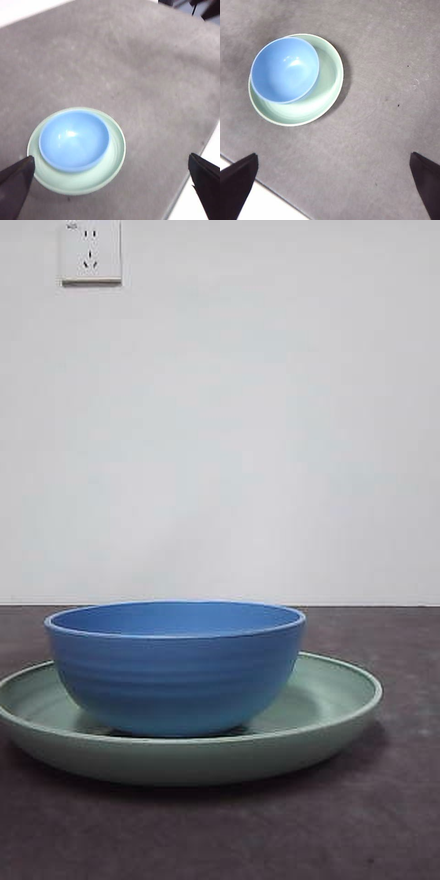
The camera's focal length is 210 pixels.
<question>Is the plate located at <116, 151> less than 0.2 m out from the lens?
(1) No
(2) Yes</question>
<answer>1</answer>
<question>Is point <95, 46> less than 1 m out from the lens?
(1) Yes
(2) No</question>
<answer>1</answer>
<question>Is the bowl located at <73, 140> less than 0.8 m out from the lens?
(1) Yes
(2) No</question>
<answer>1</answer>
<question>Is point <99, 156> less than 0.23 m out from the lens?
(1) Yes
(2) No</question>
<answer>2</answer>
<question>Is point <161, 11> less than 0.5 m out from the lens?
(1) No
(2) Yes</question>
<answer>1</answer>
